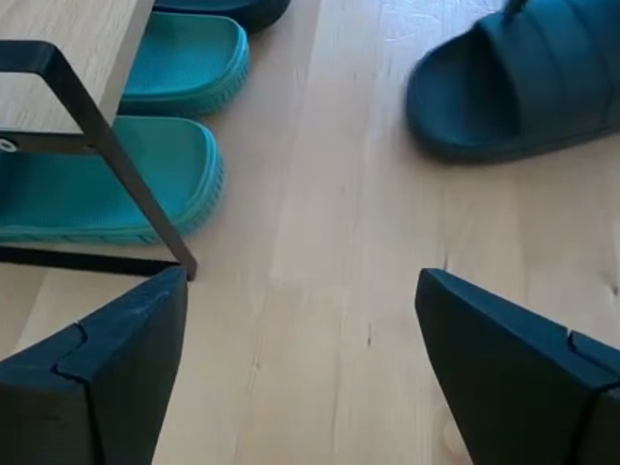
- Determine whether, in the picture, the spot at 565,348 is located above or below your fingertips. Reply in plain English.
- In the picture, the spot at 565,348 is below the fingertips.
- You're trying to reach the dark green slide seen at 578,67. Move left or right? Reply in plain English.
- The dark green slide seen at 578,67 lies to the gripper's right.
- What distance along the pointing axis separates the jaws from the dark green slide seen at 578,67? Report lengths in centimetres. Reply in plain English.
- Along the tool axis, the dark green slide seen at 578,67 sits beyond the tool tip by 18.5 cm.
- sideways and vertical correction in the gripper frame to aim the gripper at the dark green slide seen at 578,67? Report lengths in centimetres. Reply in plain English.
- The in-plane displacement from the gripper axis to the dark green slide seen at 578,67 amounts to 18.0 cm to the right and 4.1 cm up.
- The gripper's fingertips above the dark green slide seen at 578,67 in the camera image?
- No.
